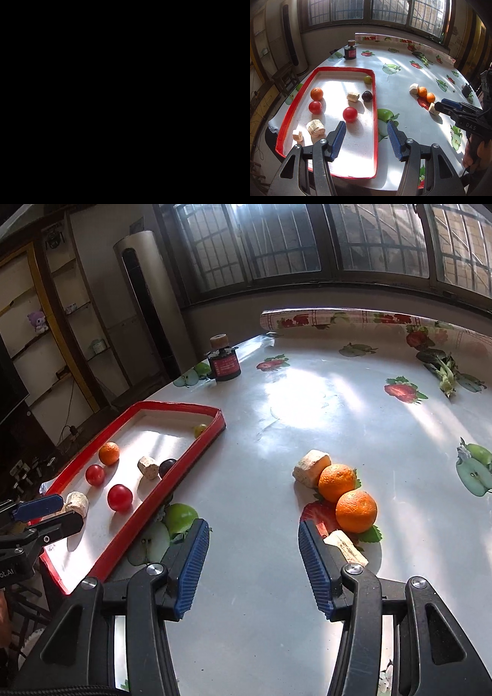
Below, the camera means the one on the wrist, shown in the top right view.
> From where the camera stands, is the tabletop seen at (401,78) or the pale block seen at (353,96) closer?
The pale block.
> What's the camera depth reading for the dark plum seen at (366,96) in cm?
23.2 centimeters.
> Which has the lower depth value, the point at (351,66) or the point at (363,124)?
The point at (363,124).
> Estimate how far from the lens the red tomato seen at (350,114) is. (Unit: cm)
18.5 centimeters.
> Which one is farther, camera-wise: the red-rimmed tray seen at (374,96) or the pale rough chunk seen at (316,130)?
The red-rimmed tray.
> Could you work out the distance between the pale rough chunk seen at (316,130) and the red-rimmed tray seen at (374,96) in cm?
15.2 centimeters.
